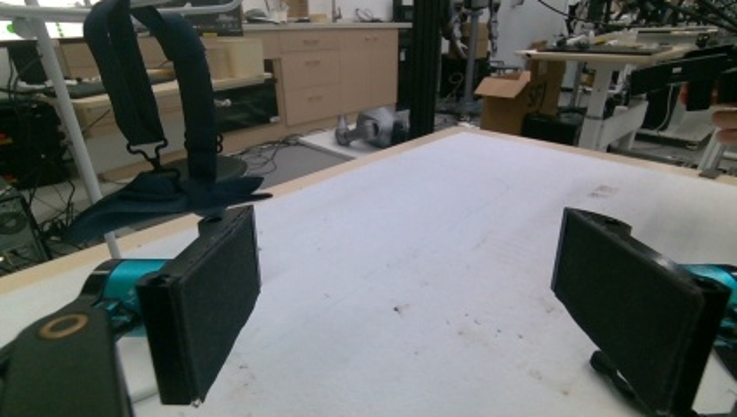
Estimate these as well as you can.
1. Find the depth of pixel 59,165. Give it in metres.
2.2
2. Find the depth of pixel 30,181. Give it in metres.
2.1
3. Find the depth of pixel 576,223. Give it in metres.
0.1
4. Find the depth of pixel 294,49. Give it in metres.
2.8
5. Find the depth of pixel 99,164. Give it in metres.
1.6
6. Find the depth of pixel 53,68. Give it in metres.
0.2
